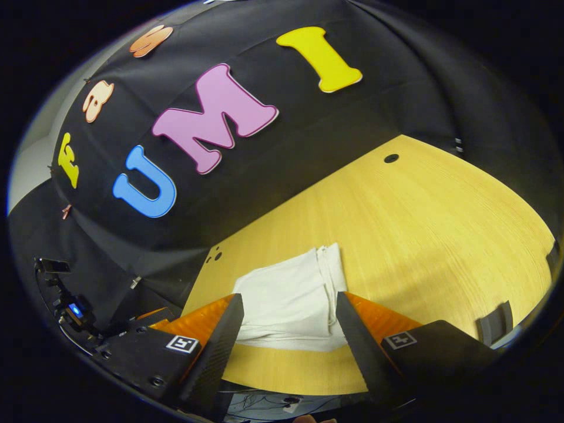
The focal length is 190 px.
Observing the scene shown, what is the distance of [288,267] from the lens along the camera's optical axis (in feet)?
1.529

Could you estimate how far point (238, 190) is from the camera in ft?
2.386

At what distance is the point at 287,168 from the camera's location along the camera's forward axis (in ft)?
2.231

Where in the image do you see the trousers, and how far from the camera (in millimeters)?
(292, 299), 358 millimeters

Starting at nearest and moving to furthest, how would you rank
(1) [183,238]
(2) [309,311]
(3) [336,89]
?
(2) [309,311]
(3) [336,89]
(1) [183,238]

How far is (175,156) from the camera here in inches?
23.48

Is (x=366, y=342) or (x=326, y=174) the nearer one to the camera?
(x=366, y=342)

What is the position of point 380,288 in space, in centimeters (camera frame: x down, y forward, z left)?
(15.4, 27.3, -17.3)

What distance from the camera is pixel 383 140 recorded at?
61.2 cm

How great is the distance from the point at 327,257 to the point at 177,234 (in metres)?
0.764

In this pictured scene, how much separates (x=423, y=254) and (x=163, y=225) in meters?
0.987

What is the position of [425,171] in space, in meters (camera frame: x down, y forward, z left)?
(-0.125, 0.387, -0.384)

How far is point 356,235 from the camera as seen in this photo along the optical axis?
0.415 m

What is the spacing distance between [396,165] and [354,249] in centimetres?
34.2

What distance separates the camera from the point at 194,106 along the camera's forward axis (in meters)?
0.488

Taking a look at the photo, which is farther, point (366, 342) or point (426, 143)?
point (426, 143)

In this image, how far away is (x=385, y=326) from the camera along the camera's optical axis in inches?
3.11

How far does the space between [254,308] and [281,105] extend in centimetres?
67.2
